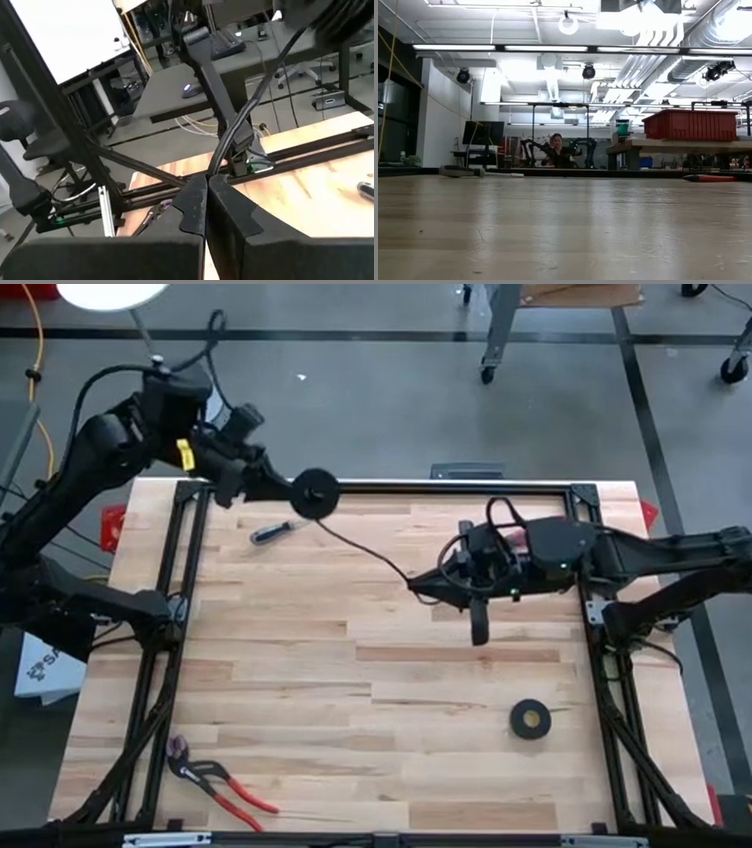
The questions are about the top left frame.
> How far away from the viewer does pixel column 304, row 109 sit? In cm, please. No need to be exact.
239 centimeters
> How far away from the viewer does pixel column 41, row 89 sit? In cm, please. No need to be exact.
54 centimeters
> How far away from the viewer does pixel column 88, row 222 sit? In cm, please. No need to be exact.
74 centimeters
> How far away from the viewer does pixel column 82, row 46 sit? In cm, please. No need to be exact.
257 centimeters
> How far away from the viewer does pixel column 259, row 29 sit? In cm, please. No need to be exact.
115 centimeters
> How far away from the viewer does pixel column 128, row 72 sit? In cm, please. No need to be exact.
346 centimeters
